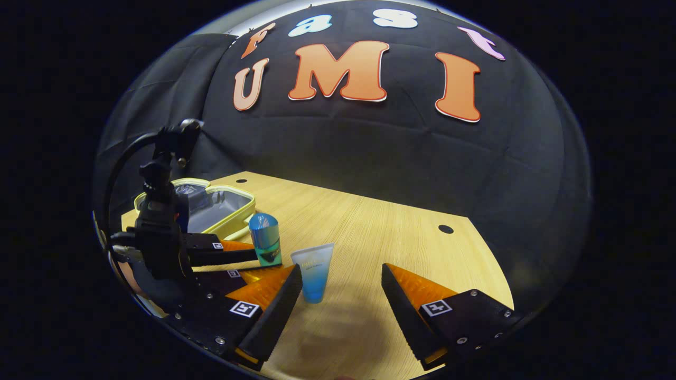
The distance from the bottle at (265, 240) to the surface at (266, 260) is 3.5 cm.
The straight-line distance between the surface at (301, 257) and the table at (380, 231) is 28.4 cm.
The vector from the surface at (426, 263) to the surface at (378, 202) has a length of 31.6 cm.
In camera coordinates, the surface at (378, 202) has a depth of 58.6 cm.
